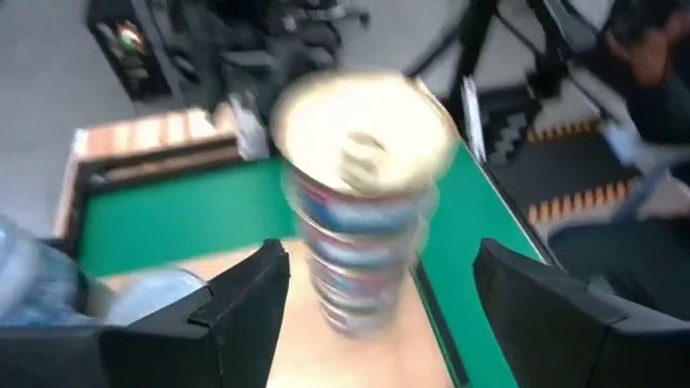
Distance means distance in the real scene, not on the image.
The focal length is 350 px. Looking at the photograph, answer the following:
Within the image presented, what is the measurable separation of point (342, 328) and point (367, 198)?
197mm

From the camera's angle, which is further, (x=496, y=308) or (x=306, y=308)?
(x=306, y=308)

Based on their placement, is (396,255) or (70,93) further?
(70,93)

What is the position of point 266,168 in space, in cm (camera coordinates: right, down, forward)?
(-15.7, -5.6, 67.5)

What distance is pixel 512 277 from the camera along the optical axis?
3.27 inches

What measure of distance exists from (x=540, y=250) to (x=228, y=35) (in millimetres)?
568

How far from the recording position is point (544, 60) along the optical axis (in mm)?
755

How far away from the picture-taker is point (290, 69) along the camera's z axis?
34.4cm

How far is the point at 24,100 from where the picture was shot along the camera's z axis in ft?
6.714

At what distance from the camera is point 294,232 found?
0.592 meters

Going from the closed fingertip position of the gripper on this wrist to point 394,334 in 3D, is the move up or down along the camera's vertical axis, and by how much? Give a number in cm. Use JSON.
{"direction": "down", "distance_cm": 12.1}

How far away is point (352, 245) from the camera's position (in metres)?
0.212

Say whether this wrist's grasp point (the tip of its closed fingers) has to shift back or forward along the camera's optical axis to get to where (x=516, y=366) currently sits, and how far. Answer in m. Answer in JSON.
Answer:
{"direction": "back", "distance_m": 0.026}

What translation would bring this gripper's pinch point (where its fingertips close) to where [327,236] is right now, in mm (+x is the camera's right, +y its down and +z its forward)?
(-23, 4, 103)

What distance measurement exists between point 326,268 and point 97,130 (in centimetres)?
71.5

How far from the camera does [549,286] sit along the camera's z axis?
2.84 inches

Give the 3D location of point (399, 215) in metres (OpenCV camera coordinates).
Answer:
(0.028, 0.010, 0.194)

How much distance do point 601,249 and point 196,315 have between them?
1139 mm

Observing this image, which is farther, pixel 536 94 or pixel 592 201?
pixel 592 201

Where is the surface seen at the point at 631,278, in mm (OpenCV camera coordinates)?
(722, 206, 881)

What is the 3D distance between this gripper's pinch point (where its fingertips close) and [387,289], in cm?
16.7

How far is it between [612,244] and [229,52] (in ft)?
3.518

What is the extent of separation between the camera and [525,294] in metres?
0.078

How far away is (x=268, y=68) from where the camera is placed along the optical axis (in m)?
0.360

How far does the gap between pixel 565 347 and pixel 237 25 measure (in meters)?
0.381

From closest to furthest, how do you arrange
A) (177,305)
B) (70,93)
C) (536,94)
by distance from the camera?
(177,305)
(536,94)
(70,93)

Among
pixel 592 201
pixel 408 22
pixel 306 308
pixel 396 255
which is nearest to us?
pixel 396 255
